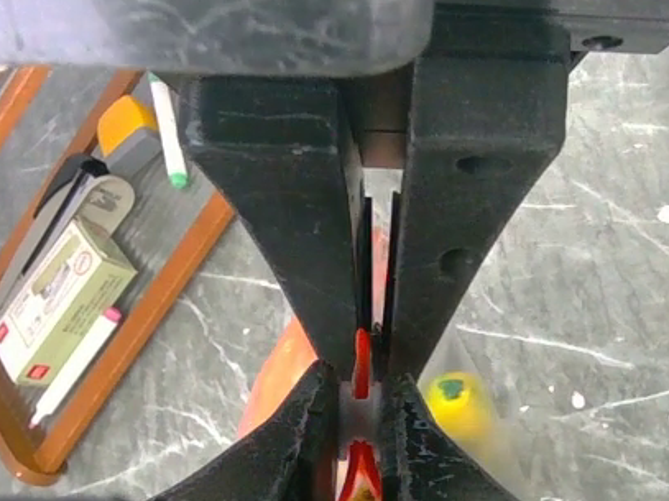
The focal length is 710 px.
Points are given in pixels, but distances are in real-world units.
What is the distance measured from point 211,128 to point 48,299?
457mm

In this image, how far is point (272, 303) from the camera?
47.8 centimetres

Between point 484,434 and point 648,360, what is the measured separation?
0.10 meters

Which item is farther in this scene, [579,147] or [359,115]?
[579,147]

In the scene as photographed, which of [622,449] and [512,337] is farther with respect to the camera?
[512,337]

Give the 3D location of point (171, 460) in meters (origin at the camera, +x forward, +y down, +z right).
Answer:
(0.487, 0.144, -0.110)

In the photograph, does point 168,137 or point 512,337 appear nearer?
point 512,337

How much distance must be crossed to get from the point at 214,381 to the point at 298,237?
0.38 meters

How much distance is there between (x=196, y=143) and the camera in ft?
0.32

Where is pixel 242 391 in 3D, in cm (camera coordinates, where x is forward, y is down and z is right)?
(47.1, 9.4, -6.0)

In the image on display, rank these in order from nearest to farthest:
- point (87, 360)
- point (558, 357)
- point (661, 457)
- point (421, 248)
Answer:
point (421, 248), point (661, 457), point (558, 357), point (87, 360)

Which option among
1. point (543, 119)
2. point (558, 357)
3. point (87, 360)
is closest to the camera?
point (543, 119)

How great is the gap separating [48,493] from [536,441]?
14.96 inches

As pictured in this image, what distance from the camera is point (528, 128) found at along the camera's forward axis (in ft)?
0.31

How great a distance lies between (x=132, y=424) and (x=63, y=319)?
0.09 m

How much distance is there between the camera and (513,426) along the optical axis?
0.37 metres

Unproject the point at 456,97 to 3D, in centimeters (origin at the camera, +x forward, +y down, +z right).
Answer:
(9.5, -2.0, 1.6)

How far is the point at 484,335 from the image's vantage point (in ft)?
1.28

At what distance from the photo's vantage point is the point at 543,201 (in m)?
0.39

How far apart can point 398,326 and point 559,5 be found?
0.07m

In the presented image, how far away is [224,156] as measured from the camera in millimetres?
99

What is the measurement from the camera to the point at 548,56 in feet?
0.31

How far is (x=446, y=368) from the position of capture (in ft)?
1.30
